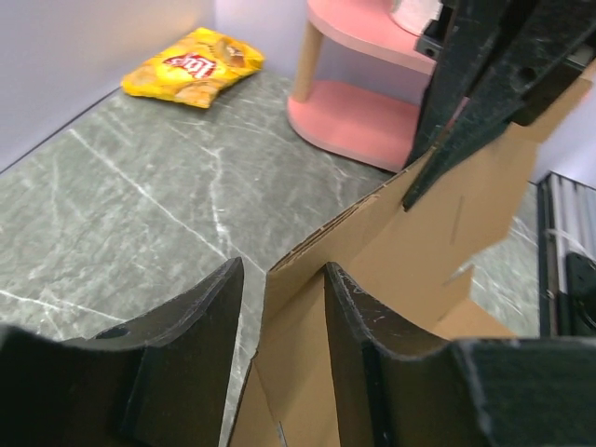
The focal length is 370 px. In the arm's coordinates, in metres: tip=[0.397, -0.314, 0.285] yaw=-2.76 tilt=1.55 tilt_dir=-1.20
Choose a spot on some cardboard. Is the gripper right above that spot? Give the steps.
Cardboard: at (402, 255)
Where the gripper would land: (246, 408)
Error right in the picture ≈ 0.079 m
Error up in the picture ≈ 0.047 m
Picture right, in the arm's axes = (cos(yaw), sin(yaw)) = (cos(-2.76), sin(-2.76)) = (-0.928, -0.372)
Picture up, in the arm's axes = (-sin(yaw), cos(yaw)) = (0.372, -0.928)
Move = error right × picture right + error up × picture up = 0.079 × (-0.928, -0.372) + 0.047 × (0.372, -0.928) = (-0.056, -0.073) m
New position = tip + move = (0.397, -0.314) + (-0.056, -0.073) = (0.341, -0.387) m
Distance to move = √((-0.056)² + (-0.073)²) = 0.092 m
Lined up (within 0.02 m)? 0.092 ≥ 0.02, so no
